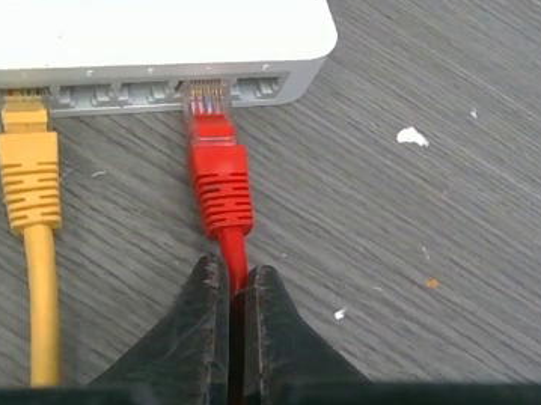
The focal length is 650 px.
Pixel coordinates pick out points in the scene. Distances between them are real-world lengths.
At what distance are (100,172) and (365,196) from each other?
2.86 inches

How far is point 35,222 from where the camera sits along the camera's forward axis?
0.462 ft

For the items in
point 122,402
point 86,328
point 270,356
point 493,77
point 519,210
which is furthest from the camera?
point 493,77

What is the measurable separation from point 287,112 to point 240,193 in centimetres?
4.2

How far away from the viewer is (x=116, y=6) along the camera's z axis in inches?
6.09

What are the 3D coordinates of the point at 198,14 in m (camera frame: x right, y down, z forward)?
(-0.018, -0.047, 0.161)

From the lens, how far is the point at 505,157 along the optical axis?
0.680ft

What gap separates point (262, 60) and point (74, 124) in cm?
5.0

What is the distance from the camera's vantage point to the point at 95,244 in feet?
0.502

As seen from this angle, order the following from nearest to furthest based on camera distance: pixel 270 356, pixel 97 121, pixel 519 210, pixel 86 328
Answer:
pixel 270 356, pixel 86 328, pixel 97 121, pixel 519 210

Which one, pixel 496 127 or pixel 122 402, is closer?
pixel 122 402

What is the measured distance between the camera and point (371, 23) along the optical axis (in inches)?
8.41

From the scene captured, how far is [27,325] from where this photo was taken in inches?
5.53

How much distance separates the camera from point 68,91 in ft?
0.521

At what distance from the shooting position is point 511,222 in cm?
19.7

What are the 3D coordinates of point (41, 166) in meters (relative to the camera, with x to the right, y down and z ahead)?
(-0.051, -0.008, 0.144)

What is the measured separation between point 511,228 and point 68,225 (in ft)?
0.417

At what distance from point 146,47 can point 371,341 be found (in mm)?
91

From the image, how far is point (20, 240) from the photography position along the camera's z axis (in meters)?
0.148

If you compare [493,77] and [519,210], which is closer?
[519,210]

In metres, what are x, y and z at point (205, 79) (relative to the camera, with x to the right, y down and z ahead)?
(-0.017, -0.031, 0.166)

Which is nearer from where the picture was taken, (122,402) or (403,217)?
(122,402)

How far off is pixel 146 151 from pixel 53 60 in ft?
0.112
